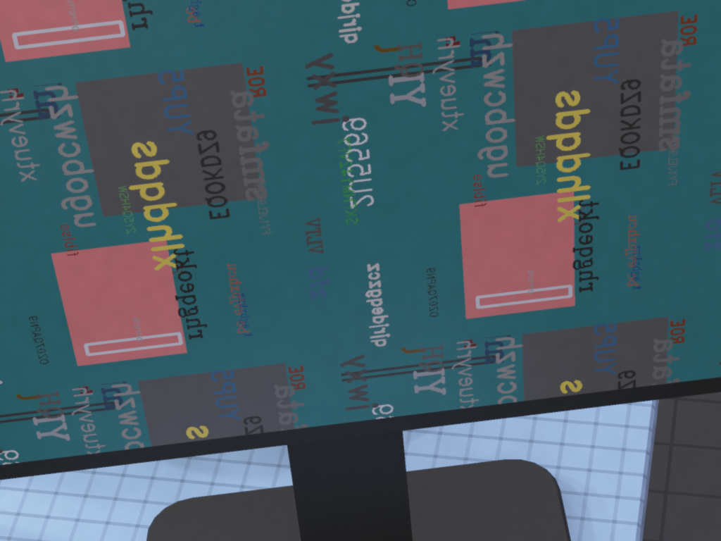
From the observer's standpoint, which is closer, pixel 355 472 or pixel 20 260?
pixel 20 260

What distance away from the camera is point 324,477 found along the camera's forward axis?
1.08m

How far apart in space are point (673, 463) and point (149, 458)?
109.4 cm

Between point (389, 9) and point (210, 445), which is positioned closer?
point (389, 9)

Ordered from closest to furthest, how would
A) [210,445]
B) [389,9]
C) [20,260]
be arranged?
[389,9]
[20,260]
[210,445]

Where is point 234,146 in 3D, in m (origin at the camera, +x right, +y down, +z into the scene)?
(-0.051, -0.050, 0.914)

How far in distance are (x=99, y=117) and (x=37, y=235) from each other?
69 millimetres

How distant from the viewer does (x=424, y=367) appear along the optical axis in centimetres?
101.6

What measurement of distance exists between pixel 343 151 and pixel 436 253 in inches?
2.88

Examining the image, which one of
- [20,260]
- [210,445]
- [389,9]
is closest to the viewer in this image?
[389,9]

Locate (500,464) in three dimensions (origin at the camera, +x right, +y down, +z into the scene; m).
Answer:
(0.075, 0.104, 1.198)

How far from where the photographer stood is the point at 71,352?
98.7cm

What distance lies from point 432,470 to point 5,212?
0.35 metres

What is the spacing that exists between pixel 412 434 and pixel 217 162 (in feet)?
1.15

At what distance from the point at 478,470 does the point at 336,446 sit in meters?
0.15

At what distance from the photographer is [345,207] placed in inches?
37.11

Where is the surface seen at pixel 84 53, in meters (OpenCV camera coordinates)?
(-0.108, -0.085, 0.873)

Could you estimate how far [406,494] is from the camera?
1092 mm

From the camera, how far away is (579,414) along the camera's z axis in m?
1.23

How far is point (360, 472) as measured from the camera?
1.08 m

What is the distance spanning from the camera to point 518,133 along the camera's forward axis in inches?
36.35

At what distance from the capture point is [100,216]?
93.3 cm

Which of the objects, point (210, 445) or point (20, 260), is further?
point (210, 445)
